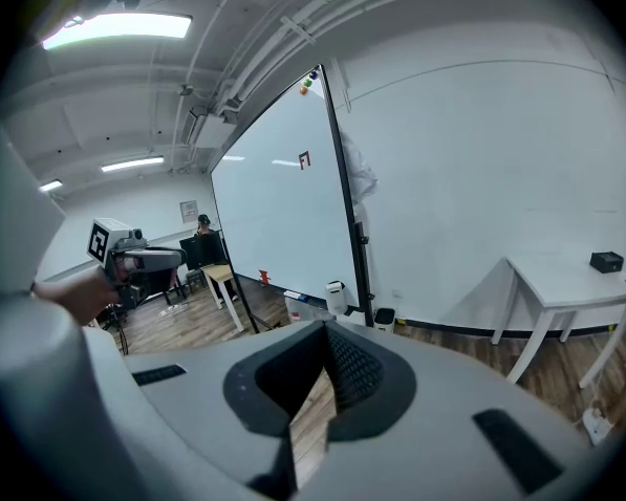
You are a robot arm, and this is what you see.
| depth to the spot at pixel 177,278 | 316 cm |
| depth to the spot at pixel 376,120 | 101 cm |
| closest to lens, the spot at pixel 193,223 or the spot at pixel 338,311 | the spot at pixel 338,311 |
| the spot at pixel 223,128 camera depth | 210 cm |
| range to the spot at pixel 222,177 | 103 cm |
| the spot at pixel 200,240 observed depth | 221 cm |
